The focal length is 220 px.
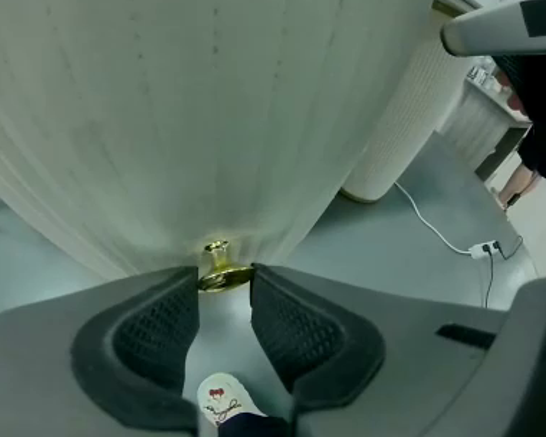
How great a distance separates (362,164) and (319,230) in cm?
28.5

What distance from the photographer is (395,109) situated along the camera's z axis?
1.907ft

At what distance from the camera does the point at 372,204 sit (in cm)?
92.8

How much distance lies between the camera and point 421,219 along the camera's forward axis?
0.961m

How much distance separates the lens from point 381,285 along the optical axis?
2.577 feet

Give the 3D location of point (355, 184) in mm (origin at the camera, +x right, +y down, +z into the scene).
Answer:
(326, -122, 850)

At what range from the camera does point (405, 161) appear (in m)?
0.739

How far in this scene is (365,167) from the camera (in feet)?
2.541

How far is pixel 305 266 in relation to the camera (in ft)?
2.446

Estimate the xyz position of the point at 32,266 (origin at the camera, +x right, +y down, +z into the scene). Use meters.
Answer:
(-0.750, 0.219, 0.459)

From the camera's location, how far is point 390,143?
26.22 inches

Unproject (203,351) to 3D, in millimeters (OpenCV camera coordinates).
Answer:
(-169, 368, 552)

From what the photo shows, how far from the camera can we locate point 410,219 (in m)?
0.947

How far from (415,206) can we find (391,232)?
23.0cm
